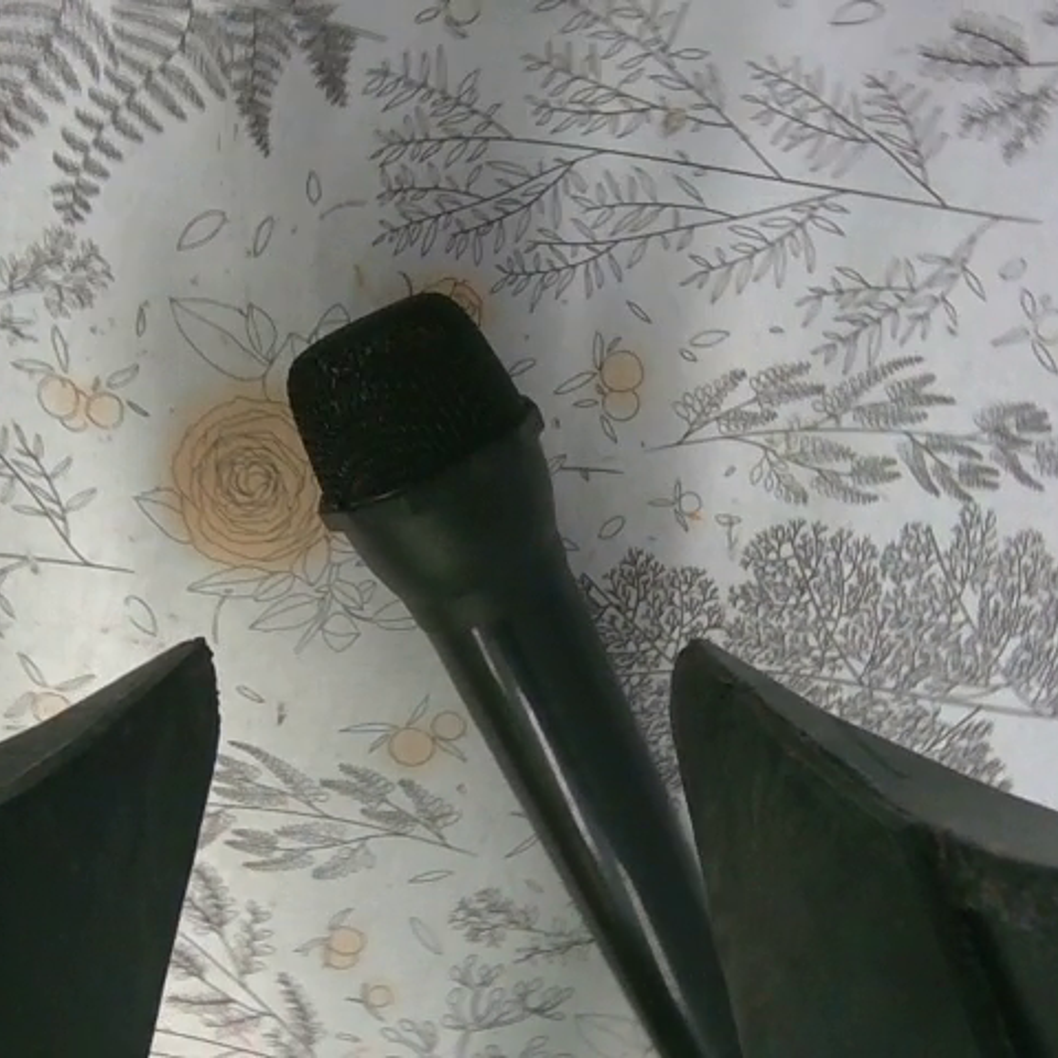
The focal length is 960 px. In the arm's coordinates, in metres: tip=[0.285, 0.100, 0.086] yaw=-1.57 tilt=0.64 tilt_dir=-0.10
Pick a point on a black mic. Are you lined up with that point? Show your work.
Black mic: at (415, 417)
Where the gripper would land if lowered straight down: (430, 583)
Gap right in the image ≈ -0.002 m
Gap up in the image ≈ 0.033 m
Image right, in the arm's axes = (cos(yaw), sin(yaw)) = (cos(-1.57), sin(-1.57)) = (0.001, -1.000)
Image up, in the arm's axes = (-sin(yaw), cos(yaw)) = (1.000, 0.001)
Move = gap right × image right + gap up × image up = -0.002 × (0.001, -1.000) + 0.033 × (1.000, 0.001) = (0.033, 0.002) m
Goal = tip + move = (0.285, 0.100) + (0.033, 0.002) = (0.318, 0.102) m
Length of the move = √(0.033² + 0.002²) = 0.033 m
Lined up (within 0.02 m)? 0.033 ≥ 0.02, so no
